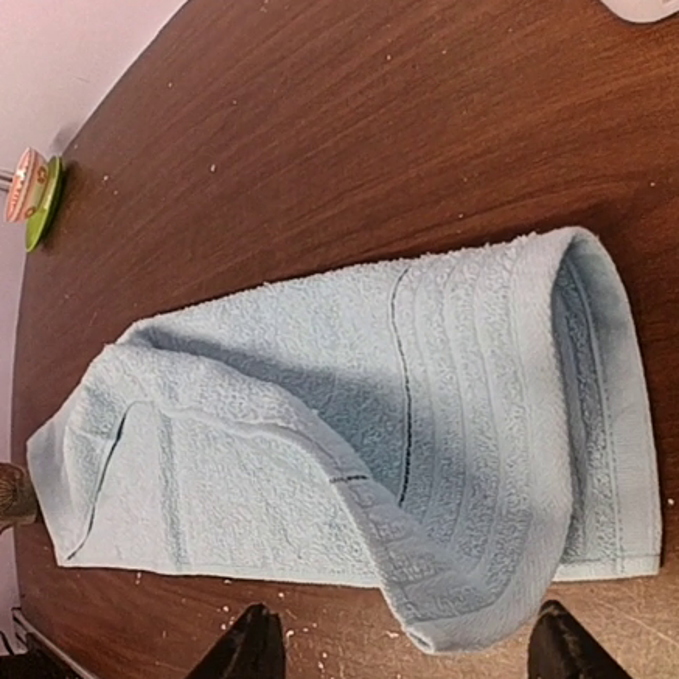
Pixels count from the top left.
The sideways correction needed to align the end effector with the white perforated basket at pixel x=640, y=0 is 9.5 centimeters to the right.
The distance separating the towel at pixel x=423, y=429 from the fingertips is 11.4 centimeters.
In this camera frame, the fingers aim at the white perforated basket at pixel x=640, y=0 once they move up.
